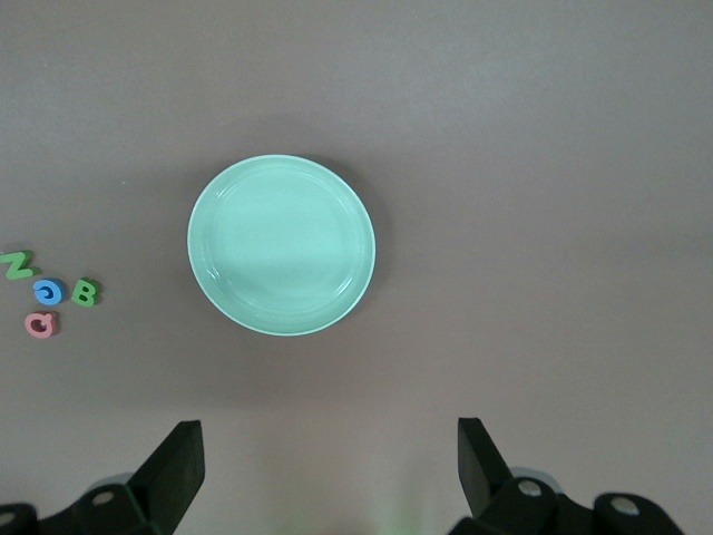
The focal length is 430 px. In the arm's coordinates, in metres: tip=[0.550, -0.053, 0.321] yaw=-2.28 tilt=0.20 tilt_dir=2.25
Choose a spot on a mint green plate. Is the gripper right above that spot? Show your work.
Mint green plate: at (283, 245)
Going straight down, the gripper lands at: (356, 234)
Gap right in the picture ≈ -0.080 m
Gap up in the picture ≈ -0.014 m
Picture right, in the arm's axes = (cos(yaw), sin(yaw)) = (cos(-2.28), sin(-2.28)) = (-0.651, -0.759)
Picture up, in the arm's axes = (-sin(yaw), cos(yaw)) = (0.759, -0.651)
Move = gap right × picture right + gap up × picture up = -0.080 × (-0.651, -0.759) + (-0.014) × (0.759, -0.651) = (0.041, 0.070) m
Target = tip + move = (0.550, -0.053) + (0.041, 0.070) = (0.591, 0.017) m
Distance to move = √(0.041² + 0.070²) = 0.081 m
Lined up (within 0.02 m)? 0.081 ≥ 0.02, so no
